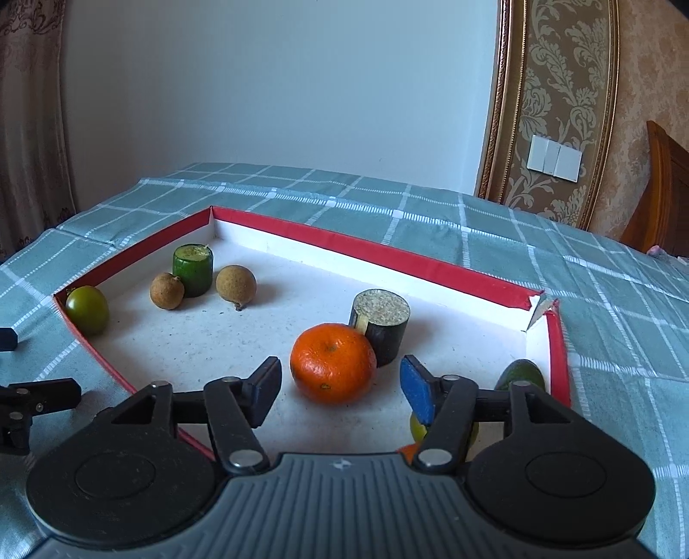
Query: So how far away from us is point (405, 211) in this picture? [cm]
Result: 42 cm
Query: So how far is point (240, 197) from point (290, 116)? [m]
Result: 0.39 m
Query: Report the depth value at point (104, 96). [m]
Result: 0.63 m
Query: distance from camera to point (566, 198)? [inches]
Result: 27 in
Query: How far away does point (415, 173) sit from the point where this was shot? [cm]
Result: 77 cm
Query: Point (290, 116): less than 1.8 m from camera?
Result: yep
